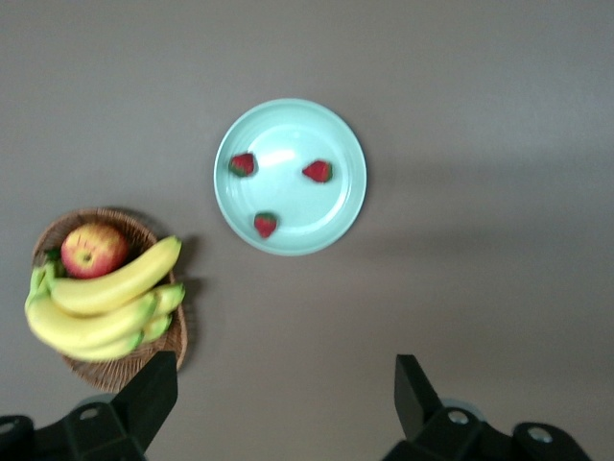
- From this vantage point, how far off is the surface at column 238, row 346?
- 56.1 centimeters
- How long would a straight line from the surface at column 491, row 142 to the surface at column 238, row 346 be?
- 45.7 centimeters
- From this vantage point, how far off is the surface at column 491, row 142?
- 48.4 centimeters
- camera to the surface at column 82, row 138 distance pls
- 50.9 centimeters
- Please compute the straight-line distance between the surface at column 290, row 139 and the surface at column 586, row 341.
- 51.1 centimeters
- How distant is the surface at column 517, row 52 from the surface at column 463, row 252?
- 26.2 centimeters
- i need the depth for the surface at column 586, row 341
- 53.2 centimeters
